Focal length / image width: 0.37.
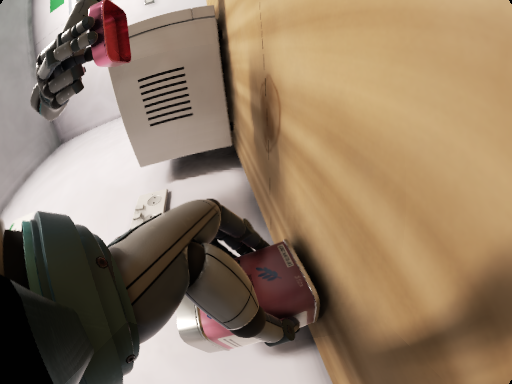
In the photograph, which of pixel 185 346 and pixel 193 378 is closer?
pixel 193 378

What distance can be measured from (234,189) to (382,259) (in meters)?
0.394

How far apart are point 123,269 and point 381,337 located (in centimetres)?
11.9

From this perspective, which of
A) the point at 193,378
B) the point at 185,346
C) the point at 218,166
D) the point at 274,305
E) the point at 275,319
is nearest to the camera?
the point at 275,319

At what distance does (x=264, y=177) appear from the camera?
0.850ft

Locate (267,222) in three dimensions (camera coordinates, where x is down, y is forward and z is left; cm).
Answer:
(5.0, 31.2, -1.9)

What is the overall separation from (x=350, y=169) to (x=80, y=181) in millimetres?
921

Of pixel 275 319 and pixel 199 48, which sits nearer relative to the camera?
pixel 275 319

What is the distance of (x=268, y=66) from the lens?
14.0 centimetres

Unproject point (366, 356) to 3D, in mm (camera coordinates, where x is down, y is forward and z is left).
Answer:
(103, 74, -69)

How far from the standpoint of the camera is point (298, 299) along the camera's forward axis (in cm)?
12.4

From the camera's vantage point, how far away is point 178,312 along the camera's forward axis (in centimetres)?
12.8

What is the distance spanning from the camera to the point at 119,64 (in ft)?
0.478

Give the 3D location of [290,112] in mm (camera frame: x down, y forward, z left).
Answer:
(-57, 127, -25)

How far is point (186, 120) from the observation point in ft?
1.337

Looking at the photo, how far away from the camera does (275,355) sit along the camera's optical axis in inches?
7.12

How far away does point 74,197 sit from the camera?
1.577 ft

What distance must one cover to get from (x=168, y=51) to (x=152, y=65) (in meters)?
0.046

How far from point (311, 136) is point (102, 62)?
20.3cm

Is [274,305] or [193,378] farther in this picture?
[193,378]

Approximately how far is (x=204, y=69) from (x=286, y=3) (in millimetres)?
334

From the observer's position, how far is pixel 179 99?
1.220 feet

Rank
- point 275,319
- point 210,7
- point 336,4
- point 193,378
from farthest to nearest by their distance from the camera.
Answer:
1. point 210,7
2. point 193,378
3. point 275,319
4. point 336,4
